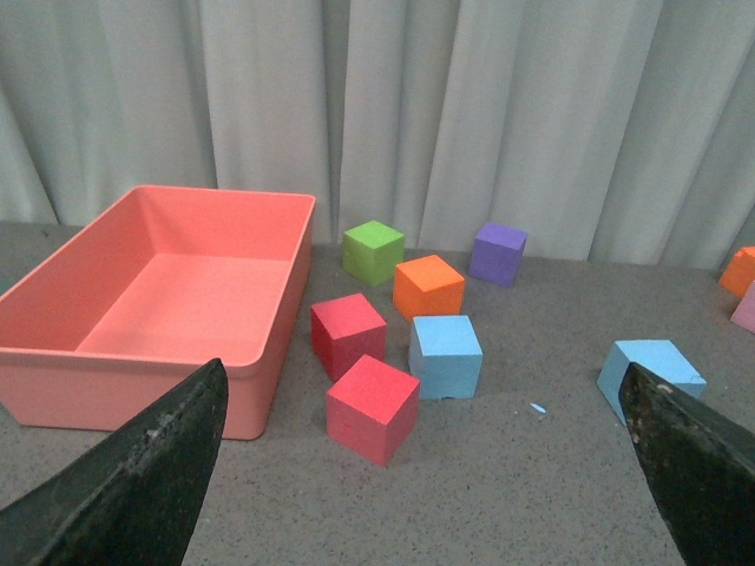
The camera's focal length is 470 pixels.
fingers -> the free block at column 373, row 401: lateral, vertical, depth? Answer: 1.1 cm to the left / 20.6 cm down / 21.5 cm forward
